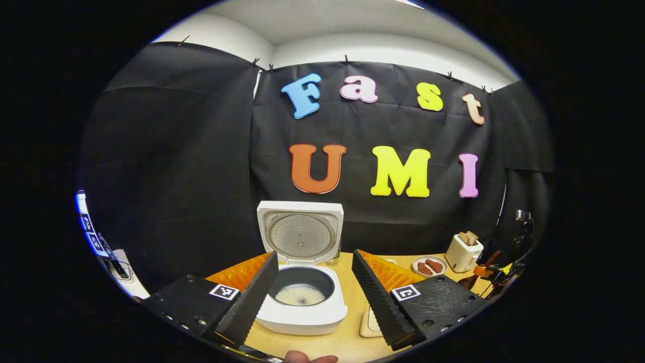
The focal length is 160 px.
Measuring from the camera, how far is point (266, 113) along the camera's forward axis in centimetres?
87.9

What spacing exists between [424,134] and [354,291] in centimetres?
91.2

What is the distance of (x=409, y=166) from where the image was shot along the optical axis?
2.481 ft

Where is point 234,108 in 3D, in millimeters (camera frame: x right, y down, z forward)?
(-500, -485, 737)

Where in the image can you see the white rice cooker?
(302, 315)

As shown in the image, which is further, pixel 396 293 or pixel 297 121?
pixel 297 121

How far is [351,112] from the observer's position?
79.7 centimetres

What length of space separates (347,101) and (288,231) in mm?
803

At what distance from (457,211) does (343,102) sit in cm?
96.2

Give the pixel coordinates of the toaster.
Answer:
(463,252)

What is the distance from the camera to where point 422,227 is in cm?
73.7

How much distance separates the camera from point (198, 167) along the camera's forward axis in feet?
1.967

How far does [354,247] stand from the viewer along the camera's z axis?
2.701 feet

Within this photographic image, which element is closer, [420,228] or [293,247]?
[293,247]

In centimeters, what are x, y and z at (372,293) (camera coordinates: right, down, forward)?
(3.6, 8.8, 8.3)

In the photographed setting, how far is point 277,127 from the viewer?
878 mm

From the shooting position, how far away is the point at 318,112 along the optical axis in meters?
0.832

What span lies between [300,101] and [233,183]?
661 mm

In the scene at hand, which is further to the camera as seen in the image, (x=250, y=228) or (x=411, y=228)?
(x=250, y=228)
